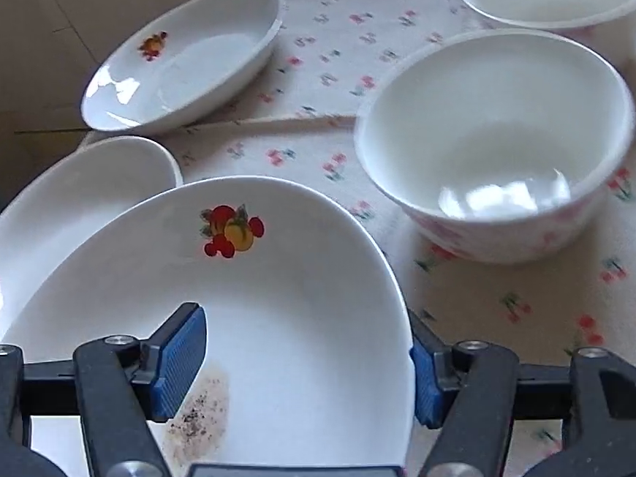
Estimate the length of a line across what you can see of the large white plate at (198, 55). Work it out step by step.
Real span ≈ 17.8 cm
Edge pixels: (89, 125), (283, 4)
Span in pixels = √((283 - 89)² + (125 - 4)²) = 229 px
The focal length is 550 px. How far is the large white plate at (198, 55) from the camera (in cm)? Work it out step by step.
Distance from the camera = focal length · real span / span in pixels = 550 · 17.8 / 229 = 42.8 cm
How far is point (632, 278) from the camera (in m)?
0.188
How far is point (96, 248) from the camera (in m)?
0.201
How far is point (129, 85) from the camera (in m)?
0.458
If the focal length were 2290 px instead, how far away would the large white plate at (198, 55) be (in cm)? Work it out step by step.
Distance from the camera = focal length · real span / span in pixels = 2290 · 17.8 / 229 = 178.0 cm
